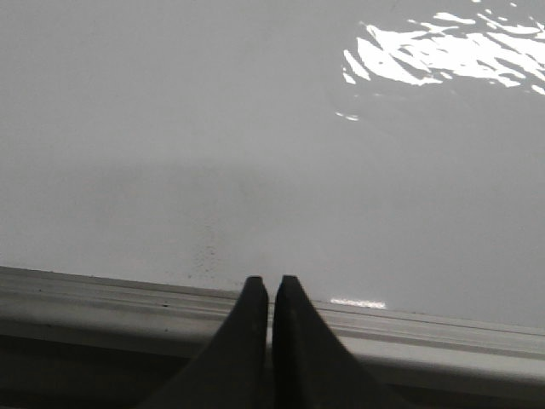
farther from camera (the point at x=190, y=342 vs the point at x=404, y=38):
point at x=404, y=38
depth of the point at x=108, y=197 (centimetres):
17.6
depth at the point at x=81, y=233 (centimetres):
17.4
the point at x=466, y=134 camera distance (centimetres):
17.5
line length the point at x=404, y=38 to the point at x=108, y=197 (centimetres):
14.4
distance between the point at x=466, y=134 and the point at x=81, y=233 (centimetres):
16.4
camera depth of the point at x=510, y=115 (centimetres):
17.9
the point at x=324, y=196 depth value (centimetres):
17.1
